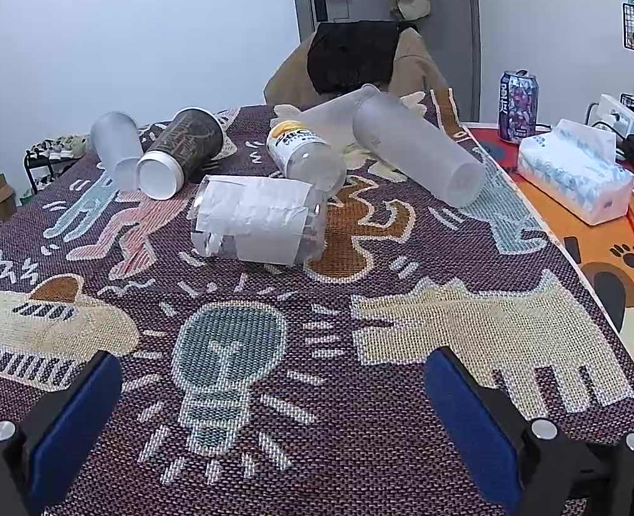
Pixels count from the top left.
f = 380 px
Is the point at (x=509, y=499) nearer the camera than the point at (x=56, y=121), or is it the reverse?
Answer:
the point at (x=509, y=499)
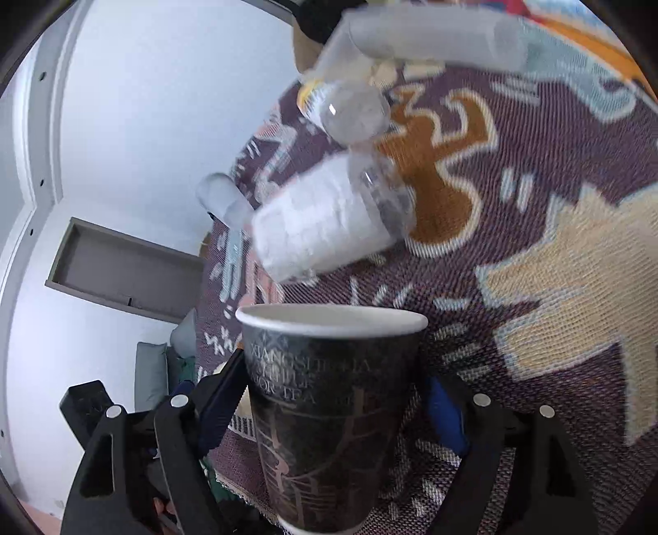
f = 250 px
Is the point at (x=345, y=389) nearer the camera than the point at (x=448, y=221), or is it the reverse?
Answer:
the point at (x=345, y=389)
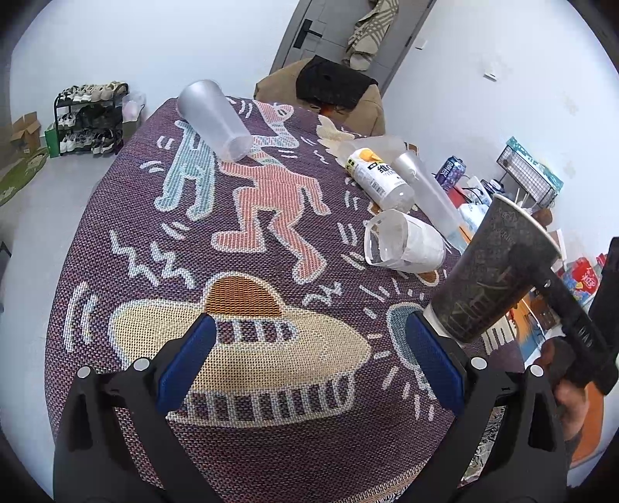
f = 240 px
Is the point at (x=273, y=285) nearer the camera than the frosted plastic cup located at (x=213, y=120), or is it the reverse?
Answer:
the point at (x=273, y=285)
